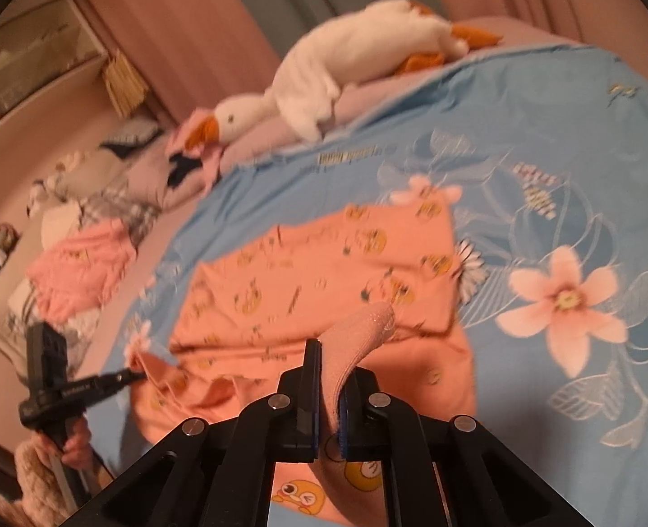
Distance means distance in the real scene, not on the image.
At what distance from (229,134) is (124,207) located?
579mm

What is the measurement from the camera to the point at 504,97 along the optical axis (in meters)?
0.35

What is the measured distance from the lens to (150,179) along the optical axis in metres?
0.87

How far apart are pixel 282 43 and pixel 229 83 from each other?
373 mm

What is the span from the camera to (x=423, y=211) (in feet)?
0.88

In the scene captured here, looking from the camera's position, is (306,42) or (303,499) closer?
(303,499)

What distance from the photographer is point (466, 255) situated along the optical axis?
8.90 inches

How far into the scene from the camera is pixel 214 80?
47.74 inches

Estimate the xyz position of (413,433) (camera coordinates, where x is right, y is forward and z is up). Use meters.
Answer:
(0.023, 0.060, -0.044)

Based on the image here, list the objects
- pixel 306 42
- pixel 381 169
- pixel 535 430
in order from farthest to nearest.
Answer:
1. pixel 306 42
2. pixel 381 169
3. pixel 535 430

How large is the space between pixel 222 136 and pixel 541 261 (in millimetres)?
796

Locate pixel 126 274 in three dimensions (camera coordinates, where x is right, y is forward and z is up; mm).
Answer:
(-634, 734, -26)

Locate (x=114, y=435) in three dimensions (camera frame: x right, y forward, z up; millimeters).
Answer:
(-328, 277, -260)

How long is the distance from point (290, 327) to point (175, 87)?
1706 millimetres

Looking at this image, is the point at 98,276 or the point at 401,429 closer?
the point at 401,429

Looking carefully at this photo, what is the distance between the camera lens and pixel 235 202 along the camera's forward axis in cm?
56.1

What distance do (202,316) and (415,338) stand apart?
0.826ft

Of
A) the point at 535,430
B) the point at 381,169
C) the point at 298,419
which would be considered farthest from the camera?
the point at 381,169

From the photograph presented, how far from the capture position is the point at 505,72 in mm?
341

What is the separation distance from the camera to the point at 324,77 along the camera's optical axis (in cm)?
52.3

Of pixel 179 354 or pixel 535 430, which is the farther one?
pixel 179 354

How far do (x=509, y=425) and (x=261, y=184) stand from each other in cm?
57.7

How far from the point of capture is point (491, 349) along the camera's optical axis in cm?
16.3
